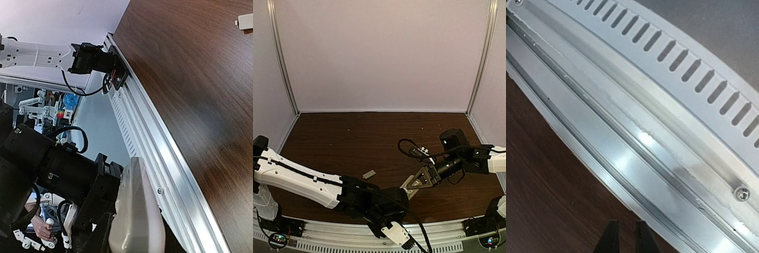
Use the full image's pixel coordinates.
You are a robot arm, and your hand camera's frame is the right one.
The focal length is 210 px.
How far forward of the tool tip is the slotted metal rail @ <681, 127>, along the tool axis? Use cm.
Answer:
6.1 centimetres.
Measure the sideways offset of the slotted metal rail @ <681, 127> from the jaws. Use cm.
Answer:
Right: 3.6 centimetres.
